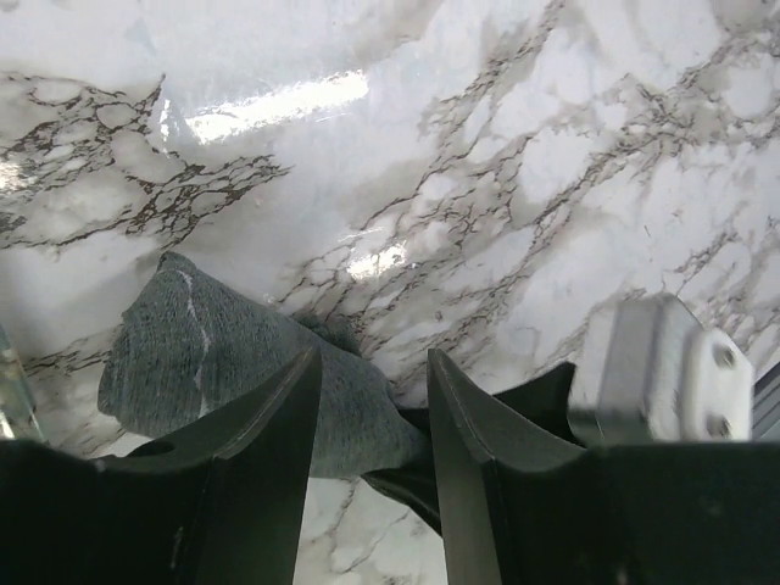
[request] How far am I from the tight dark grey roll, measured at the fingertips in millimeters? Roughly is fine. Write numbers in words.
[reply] Sixty-nine millimetres.
